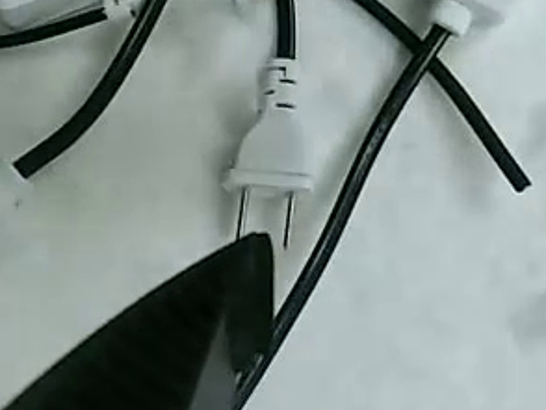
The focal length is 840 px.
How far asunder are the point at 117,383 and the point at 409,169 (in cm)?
14.3

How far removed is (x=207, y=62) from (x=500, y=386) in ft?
0.391

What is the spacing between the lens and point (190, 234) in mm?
229

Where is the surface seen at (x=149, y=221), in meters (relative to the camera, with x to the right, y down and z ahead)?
(-0.033, 0.004, 0.230)

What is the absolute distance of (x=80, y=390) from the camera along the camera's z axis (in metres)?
0.100

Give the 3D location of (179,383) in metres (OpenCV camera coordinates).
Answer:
(-0.011, 0.021, 0.102)

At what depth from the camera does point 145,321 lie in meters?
0.114

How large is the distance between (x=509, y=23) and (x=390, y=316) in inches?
3.54

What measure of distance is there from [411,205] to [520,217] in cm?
3.1

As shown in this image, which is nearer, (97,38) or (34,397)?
(34,397)

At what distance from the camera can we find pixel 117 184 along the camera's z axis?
231 millimetres

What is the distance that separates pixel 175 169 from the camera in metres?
0.231

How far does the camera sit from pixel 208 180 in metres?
0.231

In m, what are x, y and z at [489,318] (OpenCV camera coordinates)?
(0.058, 0.031, 0.225)

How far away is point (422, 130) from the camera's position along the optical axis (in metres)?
0.231

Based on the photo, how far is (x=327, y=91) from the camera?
0.762 ft

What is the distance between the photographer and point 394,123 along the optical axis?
0.228 meters

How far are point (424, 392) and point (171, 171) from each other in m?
0.090

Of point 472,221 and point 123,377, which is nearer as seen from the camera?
point 123,377

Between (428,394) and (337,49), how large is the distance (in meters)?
0.098

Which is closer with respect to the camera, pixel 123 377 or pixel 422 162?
pixel 123 377
